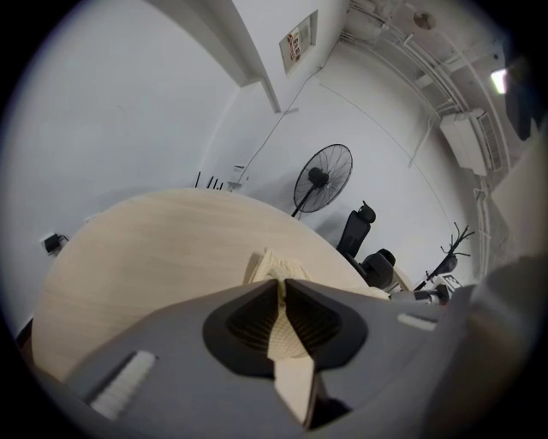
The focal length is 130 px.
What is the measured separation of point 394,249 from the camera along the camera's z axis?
5.617ft

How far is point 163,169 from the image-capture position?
61.4cm

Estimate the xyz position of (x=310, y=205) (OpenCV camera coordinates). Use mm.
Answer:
(367, -128, 1419)

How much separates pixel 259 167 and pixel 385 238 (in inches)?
85.79

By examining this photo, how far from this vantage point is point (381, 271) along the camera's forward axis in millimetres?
1131

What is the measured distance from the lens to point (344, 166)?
1.227 m

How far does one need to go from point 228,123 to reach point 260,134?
50.7cm

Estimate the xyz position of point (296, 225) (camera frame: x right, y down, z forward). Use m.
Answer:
(0.100, 0.049, 0.672)

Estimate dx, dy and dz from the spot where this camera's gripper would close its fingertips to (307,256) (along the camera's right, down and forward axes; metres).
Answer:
(0.105, 0.097, 0.356)

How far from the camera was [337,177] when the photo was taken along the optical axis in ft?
4.303

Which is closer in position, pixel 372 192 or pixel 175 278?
pixel 175 278

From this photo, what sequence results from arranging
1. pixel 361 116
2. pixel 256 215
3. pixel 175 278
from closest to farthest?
pixel 175 278 < pixel 256 215 < pixel 361 116

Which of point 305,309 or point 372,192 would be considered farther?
point 372,192

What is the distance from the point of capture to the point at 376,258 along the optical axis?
1.250 metres

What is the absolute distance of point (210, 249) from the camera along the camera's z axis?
0.847 feet

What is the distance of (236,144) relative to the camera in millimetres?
1096

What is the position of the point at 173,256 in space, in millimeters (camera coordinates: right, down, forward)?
(-192, 74, 194)

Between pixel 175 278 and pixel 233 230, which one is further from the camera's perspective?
pixel 233 230

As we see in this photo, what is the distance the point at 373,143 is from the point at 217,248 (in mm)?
1987

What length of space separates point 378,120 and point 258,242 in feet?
6.750

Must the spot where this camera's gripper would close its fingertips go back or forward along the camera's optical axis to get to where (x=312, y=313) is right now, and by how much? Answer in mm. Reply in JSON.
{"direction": "back", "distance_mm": 39}

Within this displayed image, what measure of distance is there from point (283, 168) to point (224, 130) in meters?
0.862

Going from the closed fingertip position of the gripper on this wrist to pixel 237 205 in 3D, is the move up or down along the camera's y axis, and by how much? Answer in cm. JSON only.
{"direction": "up", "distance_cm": 9.8}

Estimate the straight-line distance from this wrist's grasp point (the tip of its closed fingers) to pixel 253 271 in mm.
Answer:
183

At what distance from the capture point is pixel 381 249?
1.351 meters

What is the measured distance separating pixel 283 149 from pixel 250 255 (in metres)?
1.506

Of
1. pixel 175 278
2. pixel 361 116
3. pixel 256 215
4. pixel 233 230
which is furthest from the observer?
pixel 361 116
